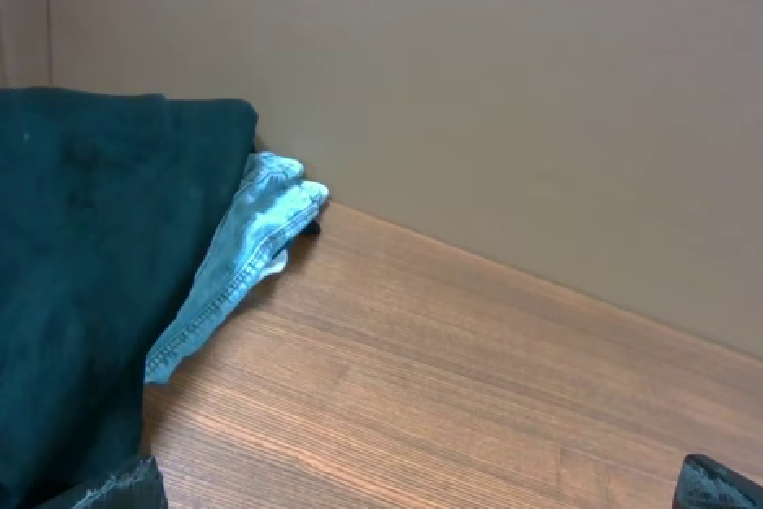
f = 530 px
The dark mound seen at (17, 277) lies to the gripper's left.
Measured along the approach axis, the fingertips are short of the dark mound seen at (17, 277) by six inches.
